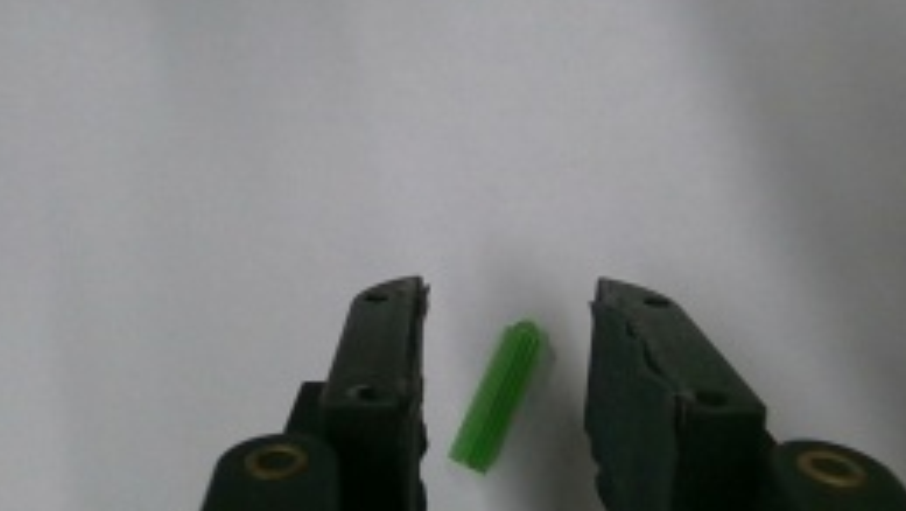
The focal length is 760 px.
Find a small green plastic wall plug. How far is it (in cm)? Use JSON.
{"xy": [498, 393], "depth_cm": 12.3}
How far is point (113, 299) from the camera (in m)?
0.148
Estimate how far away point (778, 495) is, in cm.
6.5
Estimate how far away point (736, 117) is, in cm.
13.2
